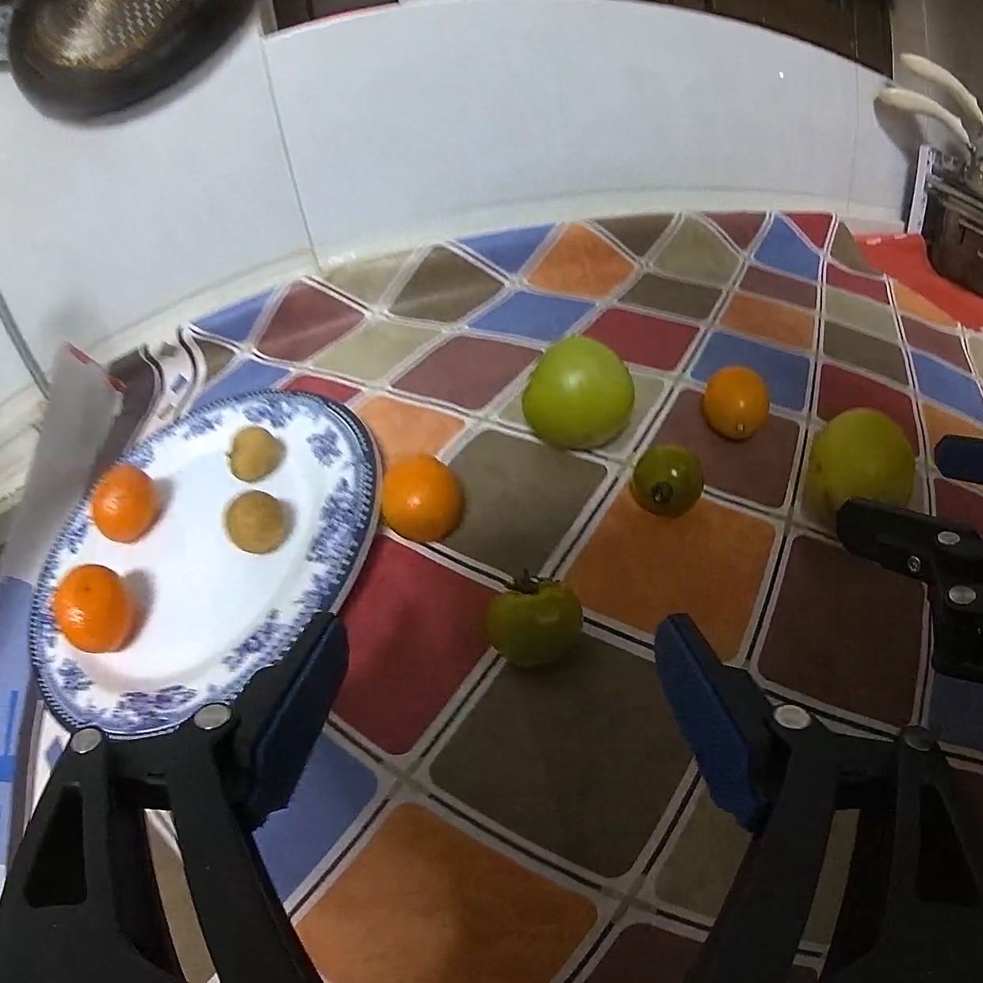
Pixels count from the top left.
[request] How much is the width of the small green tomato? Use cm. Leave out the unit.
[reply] 2.9
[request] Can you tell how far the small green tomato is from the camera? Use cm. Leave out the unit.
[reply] 14.1
